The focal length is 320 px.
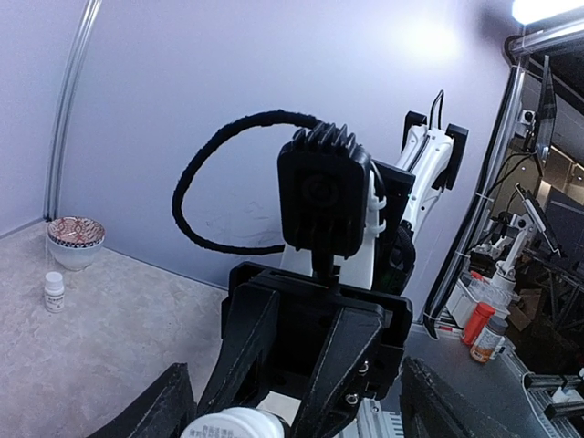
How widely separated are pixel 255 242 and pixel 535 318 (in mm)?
2772

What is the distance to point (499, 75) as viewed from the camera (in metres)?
0.601

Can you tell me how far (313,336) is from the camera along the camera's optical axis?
14.9 cm

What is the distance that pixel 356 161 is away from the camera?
0.365 ft

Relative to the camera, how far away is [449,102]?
62.5 centimetres

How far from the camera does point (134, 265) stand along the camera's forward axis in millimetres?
620

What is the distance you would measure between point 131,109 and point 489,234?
88.5 cm

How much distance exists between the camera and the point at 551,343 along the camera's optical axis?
2084 millimetres

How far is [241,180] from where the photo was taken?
682mm

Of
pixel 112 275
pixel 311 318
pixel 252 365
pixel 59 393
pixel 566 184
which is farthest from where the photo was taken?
pixel 566 184

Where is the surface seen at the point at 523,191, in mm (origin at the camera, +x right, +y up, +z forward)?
(506, 62, 582)

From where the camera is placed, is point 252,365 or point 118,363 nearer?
point 252,365

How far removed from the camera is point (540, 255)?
3261mm

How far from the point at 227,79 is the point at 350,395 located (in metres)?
0.641

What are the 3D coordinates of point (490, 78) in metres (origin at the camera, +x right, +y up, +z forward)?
(0.460, 0.327, 0.605)

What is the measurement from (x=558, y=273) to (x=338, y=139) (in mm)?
4021

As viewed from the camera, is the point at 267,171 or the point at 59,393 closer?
the point at 59,393

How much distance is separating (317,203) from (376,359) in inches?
3.48

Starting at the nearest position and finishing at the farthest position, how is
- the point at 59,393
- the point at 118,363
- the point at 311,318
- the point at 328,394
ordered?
the point at 328,394 < the point at 311,318 < the point at 59,393 < the point at 118,363

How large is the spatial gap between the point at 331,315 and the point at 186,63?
65.6cm

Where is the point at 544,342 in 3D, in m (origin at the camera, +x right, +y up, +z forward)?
(2.210, -1.085, 2.086)

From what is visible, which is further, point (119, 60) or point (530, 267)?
point (530, 267)

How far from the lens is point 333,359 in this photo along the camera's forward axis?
0.381 ft
